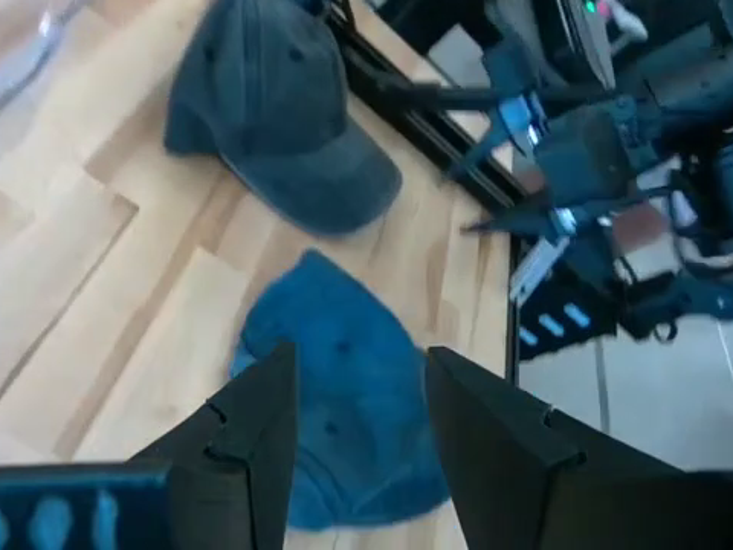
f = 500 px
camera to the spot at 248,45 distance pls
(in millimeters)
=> 326 millimeters.
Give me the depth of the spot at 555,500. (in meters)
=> 0.062 meters.
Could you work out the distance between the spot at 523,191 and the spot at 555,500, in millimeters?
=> 617 millimeters.
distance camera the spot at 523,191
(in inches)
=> 25.2 inches.
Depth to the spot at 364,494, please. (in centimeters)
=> 27.3 centimeters.
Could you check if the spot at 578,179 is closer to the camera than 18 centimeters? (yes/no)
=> No.
